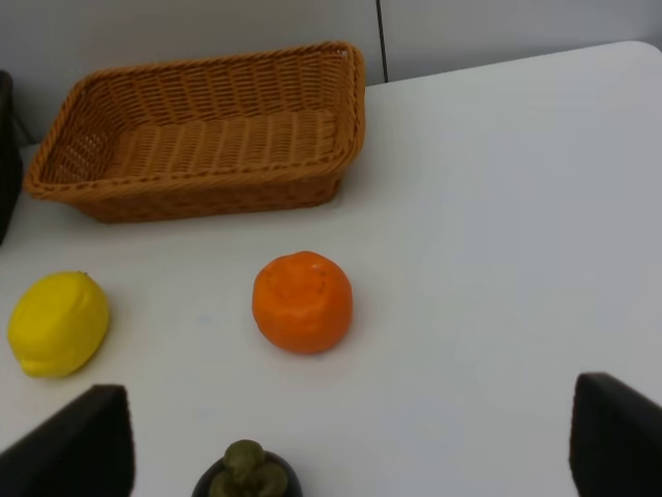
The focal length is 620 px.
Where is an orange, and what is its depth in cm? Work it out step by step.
Position in the image: (302, 302)
Endpoints: (252, 302), (353, 302)
Size in pixels = 353 − 252 = 101 px
Actual size ≈ 7.0 cm
Depth = focal length × actual size ÷ size in pixels = 620 × 7.0 ÷ 101 = 43.0 cm
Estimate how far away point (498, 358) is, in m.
0.421
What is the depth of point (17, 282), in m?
0.542
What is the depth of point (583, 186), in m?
0.510
